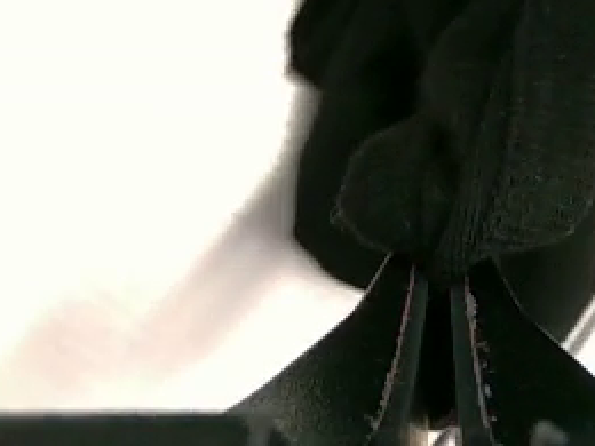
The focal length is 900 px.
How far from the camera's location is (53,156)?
0.253 m

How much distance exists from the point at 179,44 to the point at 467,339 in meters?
0.180

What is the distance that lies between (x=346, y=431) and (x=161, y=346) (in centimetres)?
18.8

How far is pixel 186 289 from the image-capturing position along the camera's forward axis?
10.19 inches

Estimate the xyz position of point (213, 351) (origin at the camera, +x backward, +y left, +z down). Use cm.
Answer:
(-26.0, 2.2, 3.5)

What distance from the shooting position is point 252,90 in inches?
10.35

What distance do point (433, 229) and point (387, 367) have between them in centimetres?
4.3

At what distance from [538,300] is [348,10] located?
9.6 cm

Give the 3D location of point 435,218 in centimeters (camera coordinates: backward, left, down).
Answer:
(-13.2, -2.1, -0.1)

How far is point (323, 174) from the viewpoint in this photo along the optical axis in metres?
0.246

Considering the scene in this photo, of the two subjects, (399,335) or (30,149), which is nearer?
(399,335)

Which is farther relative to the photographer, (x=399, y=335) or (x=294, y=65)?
(x=294, y=65)

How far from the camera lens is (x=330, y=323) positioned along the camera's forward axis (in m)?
0.266

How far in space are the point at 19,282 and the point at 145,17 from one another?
7.9cm

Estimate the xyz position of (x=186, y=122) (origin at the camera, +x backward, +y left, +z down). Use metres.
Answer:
(-0.259, 0.030, -0.029)

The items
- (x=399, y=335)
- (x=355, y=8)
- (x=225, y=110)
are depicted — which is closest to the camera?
(x=399, y=335)

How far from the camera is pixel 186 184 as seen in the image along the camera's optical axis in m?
0.259

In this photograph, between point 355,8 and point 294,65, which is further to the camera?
point 294,65

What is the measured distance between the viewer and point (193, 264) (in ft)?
0.851

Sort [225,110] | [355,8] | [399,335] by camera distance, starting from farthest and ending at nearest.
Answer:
[225,110]
[355,8]
[399,335]

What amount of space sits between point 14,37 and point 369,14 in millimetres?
96

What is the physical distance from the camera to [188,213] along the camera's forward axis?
259mm

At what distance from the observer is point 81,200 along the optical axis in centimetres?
25.4
